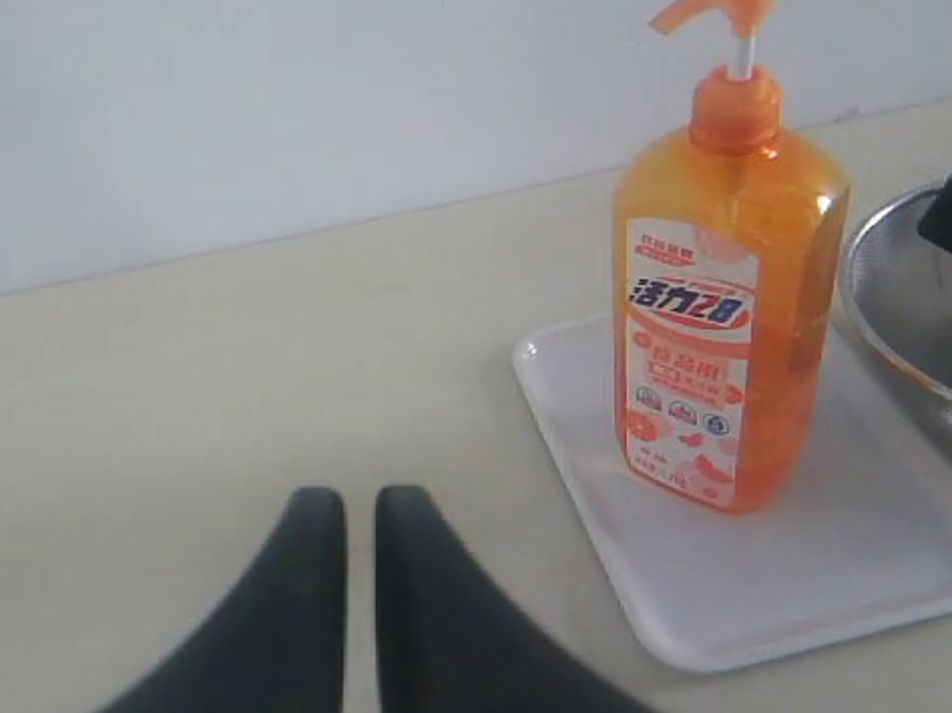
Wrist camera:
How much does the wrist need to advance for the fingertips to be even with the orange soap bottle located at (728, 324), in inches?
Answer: Approx. 12.6 in.
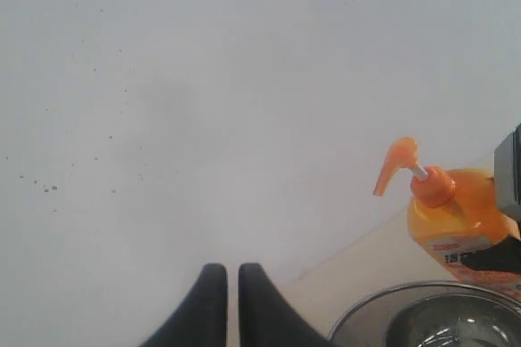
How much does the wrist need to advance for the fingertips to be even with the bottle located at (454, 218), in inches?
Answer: Approx. 11.3 in.
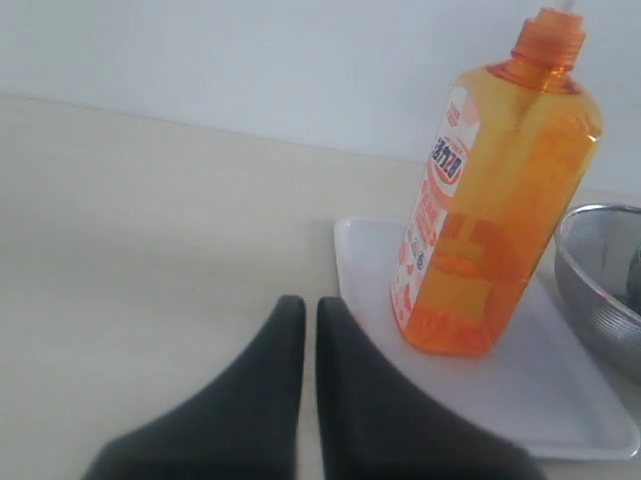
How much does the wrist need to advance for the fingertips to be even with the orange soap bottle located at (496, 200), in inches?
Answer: Approx. 7.0 in.
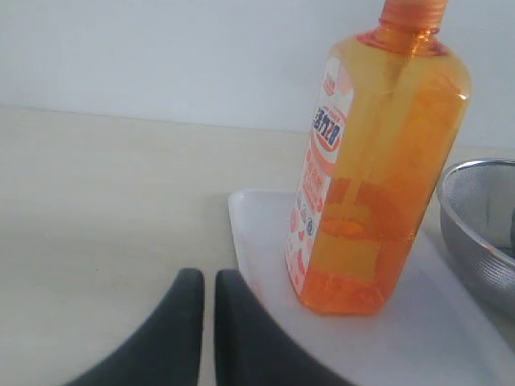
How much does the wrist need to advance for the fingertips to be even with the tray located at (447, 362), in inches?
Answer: Approx. 6.9 in.
